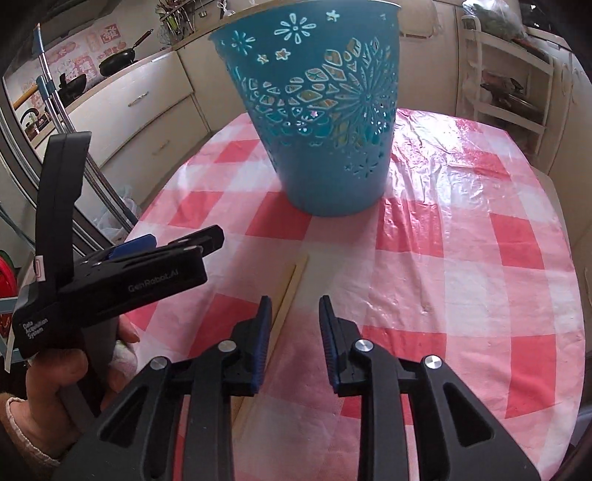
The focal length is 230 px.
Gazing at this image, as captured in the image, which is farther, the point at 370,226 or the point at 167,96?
the point at 167,96

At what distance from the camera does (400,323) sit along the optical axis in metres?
0.124

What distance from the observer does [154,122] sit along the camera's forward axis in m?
0.935

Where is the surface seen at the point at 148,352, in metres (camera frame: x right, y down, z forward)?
(-0.120, 0.086, 0.143)

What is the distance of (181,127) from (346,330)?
1.486 m

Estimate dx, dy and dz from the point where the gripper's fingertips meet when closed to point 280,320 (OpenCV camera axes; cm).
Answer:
(-1.1, 1.1, 1.4)

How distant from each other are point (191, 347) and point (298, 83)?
0.595 ft

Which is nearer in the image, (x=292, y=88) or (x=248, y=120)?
(x=292, y=88)

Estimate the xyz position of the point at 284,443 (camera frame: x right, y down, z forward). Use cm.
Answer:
(-0.6, 11.1, 9.3)

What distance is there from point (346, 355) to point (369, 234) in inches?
4.41

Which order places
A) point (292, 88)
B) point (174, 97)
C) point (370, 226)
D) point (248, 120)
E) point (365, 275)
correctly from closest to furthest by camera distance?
point (292, 88) → point (365, 275) → point (370, 226) → point (248, 120) → point (174, 97)

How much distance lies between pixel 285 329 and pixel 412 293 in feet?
0.282

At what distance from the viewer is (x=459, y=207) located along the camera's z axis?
6.38 inches

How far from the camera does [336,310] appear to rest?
0.141 meters

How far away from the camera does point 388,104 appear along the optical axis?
11.3 cm

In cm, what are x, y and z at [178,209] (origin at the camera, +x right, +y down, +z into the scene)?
(-14.2, -4.6, 24.5)

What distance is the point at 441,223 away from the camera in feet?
0.518

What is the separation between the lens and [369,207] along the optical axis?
0.606ft

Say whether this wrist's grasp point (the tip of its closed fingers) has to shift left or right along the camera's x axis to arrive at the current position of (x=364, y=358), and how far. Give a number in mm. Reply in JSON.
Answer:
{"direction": "right", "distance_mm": 23}

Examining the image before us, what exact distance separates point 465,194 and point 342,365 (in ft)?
0.648

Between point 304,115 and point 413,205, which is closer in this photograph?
point 304,115

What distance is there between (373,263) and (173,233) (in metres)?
0.202

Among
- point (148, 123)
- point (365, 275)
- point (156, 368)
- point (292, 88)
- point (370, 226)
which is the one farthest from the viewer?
point (148, 123)

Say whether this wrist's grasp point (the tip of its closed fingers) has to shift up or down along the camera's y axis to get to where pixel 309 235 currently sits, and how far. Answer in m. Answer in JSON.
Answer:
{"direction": "up", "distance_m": 0.046}

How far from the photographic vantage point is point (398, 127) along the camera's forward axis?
9.95 inches

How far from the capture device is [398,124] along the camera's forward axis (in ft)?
0.845

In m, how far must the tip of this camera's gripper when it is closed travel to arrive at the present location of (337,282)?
0.037
